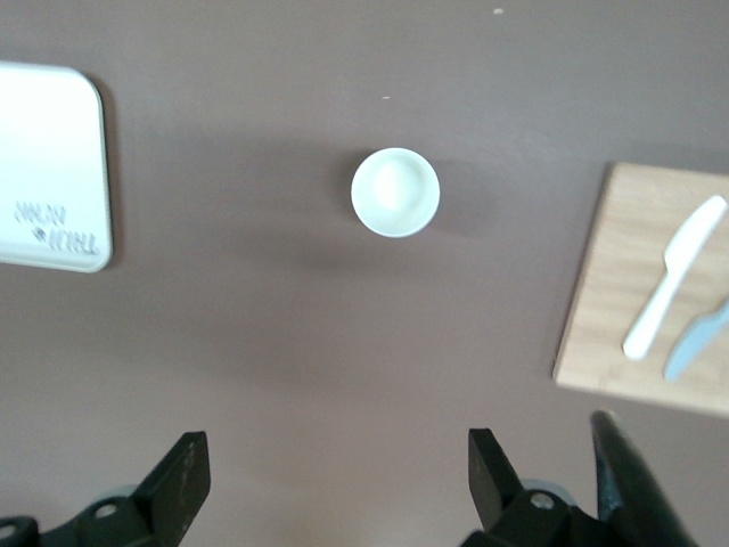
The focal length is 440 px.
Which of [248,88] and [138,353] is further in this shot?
[138,353]

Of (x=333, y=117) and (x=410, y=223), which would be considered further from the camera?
(x=333, y=117)

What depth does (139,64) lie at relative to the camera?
45.6 centimetres

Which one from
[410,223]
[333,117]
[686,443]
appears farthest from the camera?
[686,443]

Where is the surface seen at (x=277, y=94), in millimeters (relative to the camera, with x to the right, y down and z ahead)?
(-92, -185, 448)

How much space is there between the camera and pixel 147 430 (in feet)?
1.913

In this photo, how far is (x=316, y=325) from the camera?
51.1 cm

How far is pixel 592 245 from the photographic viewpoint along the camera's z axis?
0.443 m

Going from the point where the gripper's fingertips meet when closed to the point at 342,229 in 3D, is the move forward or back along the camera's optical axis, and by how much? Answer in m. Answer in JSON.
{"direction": "forward", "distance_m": 0.314}

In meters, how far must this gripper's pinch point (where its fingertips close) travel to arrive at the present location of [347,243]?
0.331

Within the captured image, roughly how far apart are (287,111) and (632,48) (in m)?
0.331

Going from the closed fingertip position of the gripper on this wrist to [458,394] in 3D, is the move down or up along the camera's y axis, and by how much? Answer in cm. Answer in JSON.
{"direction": "down", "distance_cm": 8.0}

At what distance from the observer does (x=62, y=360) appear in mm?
571

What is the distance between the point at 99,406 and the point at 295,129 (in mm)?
450

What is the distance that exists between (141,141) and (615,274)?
0.520 meters

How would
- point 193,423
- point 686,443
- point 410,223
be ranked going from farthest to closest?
point 193,423 > point 686,443 > point 410,223

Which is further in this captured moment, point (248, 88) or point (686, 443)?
point (686, 443)

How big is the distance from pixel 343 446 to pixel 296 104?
15.92 inches

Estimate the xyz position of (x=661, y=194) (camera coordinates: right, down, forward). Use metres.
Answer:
(0.282, -0.078, 0.419)

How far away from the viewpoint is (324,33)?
428 millimetres

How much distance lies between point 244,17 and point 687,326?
1.788ft

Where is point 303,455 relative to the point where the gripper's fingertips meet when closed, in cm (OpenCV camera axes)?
(-7.1, 17.1, 39.9)

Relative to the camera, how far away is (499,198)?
450 mm

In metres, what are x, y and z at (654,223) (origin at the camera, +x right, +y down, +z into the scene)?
(0.280, -0.050, 0.427)

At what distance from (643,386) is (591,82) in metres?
0.320

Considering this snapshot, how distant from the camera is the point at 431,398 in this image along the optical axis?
0.518 metres

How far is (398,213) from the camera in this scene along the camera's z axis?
42.3 centimetres
